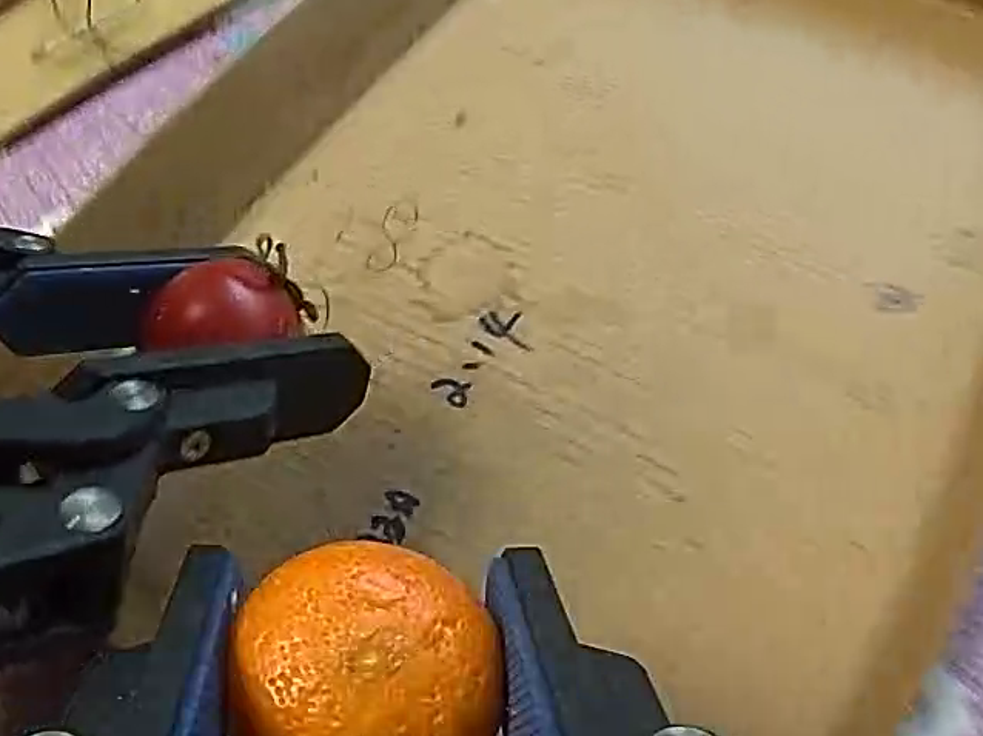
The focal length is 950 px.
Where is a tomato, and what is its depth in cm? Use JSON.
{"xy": [225, 302], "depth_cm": 16.4}
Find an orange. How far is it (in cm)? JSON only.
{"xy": [362, 656], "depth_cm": 10.2}
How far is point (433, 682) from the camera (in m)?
0.10
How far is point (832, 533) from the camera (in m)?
0.17
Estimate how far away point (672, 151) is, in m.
0.24
